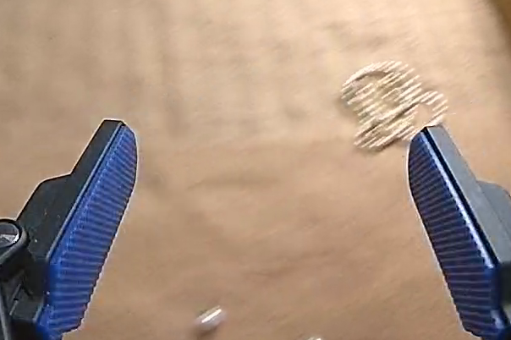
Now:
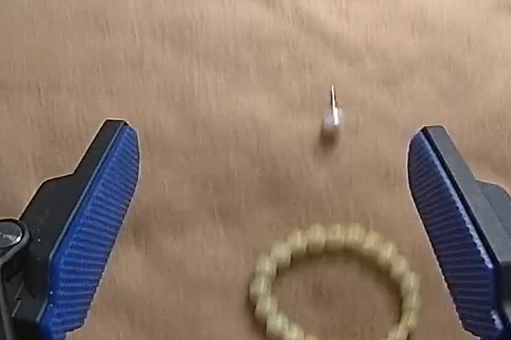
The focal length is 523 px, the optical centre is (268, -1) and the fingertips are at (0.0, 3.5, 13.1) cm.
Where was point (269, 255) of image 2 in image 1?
out of view
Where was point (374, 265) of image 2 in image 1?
out of view
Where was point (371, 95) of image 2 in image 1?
[254, 290]
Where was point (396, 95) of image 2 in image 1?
[280, 289]
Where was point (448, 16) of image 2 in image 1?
[346, 203]
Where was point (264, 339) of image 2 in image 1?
out of view
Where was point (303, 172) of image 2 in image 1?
out of view
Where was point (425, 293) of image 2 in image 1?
out of view
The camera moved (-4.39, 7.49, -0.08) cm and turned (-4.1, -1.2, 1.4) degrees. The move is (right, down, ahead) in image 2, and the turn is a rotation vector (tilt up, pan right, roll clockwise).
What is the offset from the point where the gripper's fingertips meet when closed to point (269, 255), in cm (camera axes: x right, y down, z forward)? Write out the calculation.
In image 1: out of view, so can't triangulate
Estimated depth ≈ 17.4 cm
Right of the camera ≈ 0.0 cm
Down from the camera ≈ 9.3 cm
From the fingertips = (right, down, depth) - fingertips = (0.0, 9.3, 17.4) - (0.0, 3.5, 13.1) = (0.0, 5.8, 4.3) cm
Between the fingers? no
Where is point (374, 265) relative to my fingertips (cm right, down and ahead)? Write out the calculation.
In image 1: out of view, so can't triangulate
Estimated depth ≈ 17.8 cm
Right of the camera ≈ 4.1 cm
Down from the camera ≈ 10.2 cm
From the fingertips = (right, down, depth) - fingertips = (4.1, 10.2, 17.8) - (0.0, 3.5, 13.1) = (4.1, 6.7, 4.7) cm
Between the fingers? no
